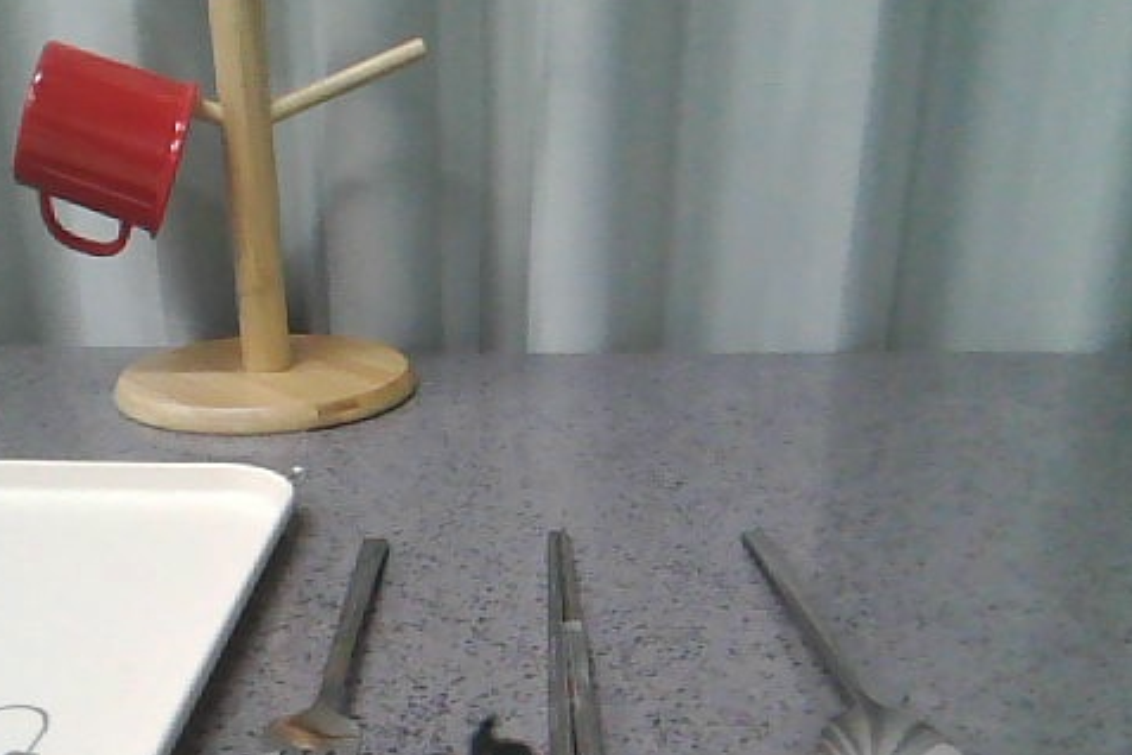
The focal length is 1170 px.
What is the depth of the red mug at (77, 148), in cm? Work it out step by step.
Real size ≈ 6.7 cm
Opposite edges: (20, 131), (174, 179)
Size in pixels = √((174 - 20)² + (179 - 131)²) = 161 px
Distance from the camera = focal length × real size / size in pixels = 1170 × 6.7 / 161 = 48.7 cm
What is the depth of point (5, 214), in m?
0.68
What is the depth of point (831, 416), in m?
0.55
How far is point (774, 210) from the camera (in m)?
0.63
